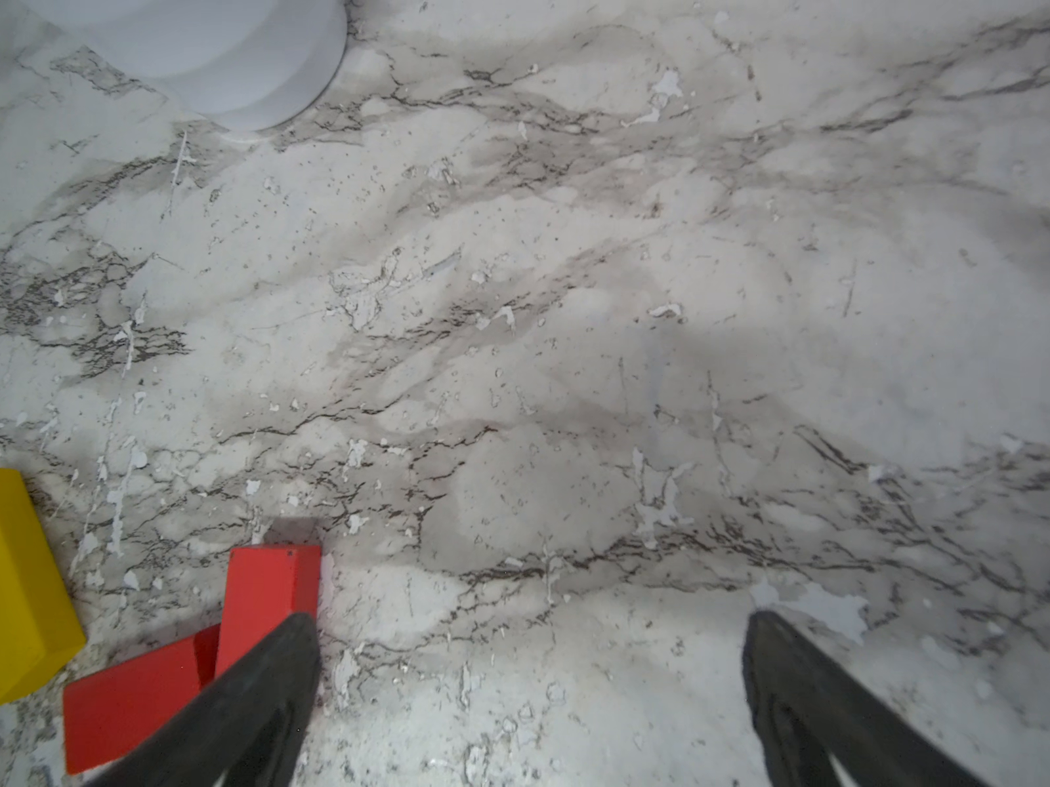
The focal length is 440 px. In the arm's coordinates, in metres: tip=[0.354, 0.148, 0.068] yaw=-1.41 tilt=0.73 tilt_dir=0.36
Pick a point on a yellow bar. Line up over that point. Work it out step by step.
Yellow bar: at (10, 588)
Where the gripper would land: (552, 592)
Gap right in the picture ≈ -0.220 m
Gap up in the picture ≈ -0.004 m
Picture right, in the arm's axes = (cos(yaw), sin(yaw)) = (cos(-1.41), sin(-1.41)) = (0.160, -0.987)
Picture up, in the arm's axes = (-sin(yaw), cos(yaw)) = (0.987, 0.160)
Move = gap right × picture right + gap up × picture up = -0.220 × (0.160, -0.987) + (-0.004) × (0.987, 0.160) = (-0.039, 0.216) m
Goal = tip + move = (0.354, 0.148) + (-0.039, 0.216) = (0.315, 0.364) m
Distance to move = √((-0.039)² + 0.216²) = 0.219 m
Lined up already (within 0.02 m)? 0.219 ≥ 0.02, so no
